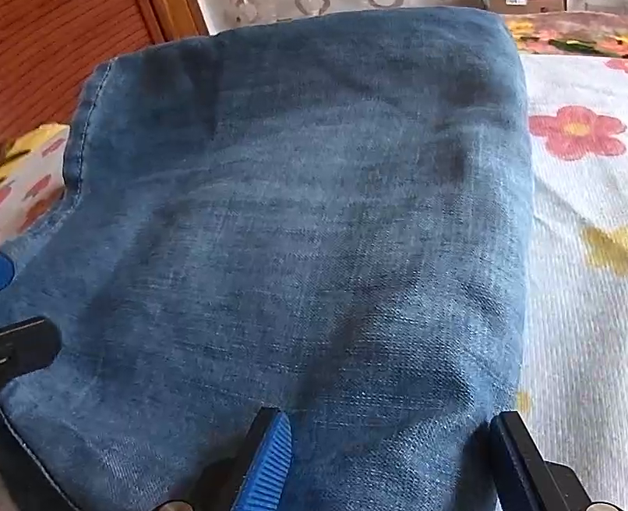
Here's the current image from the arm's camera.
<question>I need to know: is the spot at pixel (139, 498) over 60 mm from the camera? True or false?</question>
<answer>True.</answer>
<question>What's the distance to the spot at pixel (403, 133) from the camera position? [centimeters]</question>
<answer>Approx. 20.1 cm.</answer>
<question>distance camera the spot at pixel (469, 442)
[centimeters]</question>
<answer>Approx. 10.3 cm.</answer>
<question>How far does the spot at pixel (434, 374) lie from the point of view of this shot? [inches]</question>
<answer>Approx. 4.5 in.</answer>
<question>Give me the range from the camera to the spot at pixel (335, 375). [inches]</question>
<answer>Approx. 5.1 in.</answer>
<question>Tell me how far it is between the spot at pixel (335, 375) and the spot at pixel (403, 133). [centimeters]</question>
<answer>Approx. 11.7 cm.</answer>
